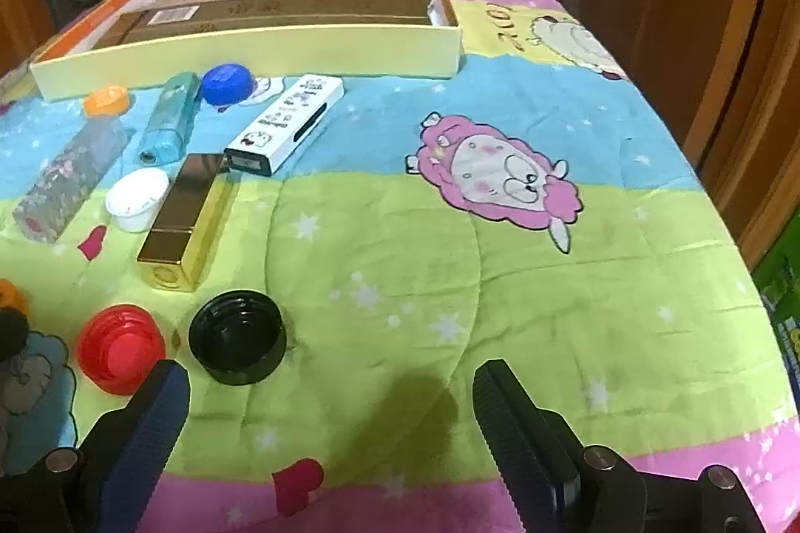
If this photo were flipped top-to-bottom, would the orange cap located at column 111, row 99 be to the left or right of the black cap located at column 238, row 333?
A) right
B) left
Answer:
B
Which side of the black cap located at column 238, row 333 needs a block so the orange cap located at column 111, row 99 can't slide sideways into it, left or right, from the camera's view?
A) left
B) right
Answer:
A
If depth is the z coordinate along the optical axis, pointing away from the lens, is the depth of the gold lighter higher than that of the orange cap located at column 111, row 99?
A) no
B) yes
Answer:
A
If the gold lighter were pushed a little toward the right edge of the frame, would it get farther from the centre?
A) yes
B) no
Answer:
B
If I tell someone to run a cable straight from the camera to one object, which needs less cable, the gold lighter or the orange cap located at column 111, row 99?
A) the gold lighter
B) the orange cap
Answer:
A
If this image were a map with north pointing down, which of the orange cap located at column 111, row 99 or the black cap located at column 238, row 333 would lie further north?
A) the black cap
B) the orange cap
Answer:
A
